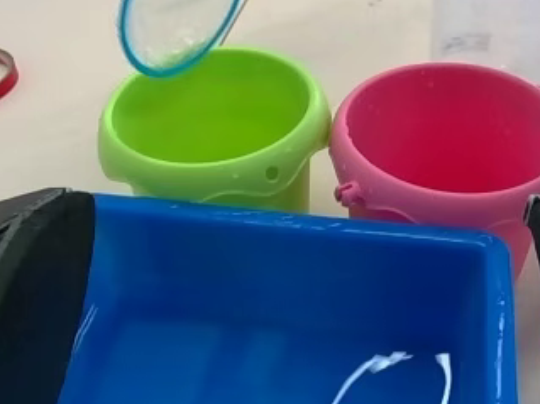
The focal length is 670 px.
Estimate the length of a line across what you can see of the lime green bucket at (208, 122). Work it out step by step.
Actual size ≈ 10.2 cm
Edges: (103, 111), (327, 136)
Size in the image = √((327 − 103)² + (136 − 111)²) = 225 px
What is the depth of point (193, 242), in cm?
27.0
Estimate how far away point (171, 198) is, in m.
0.272
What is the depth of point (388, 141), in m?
0.321
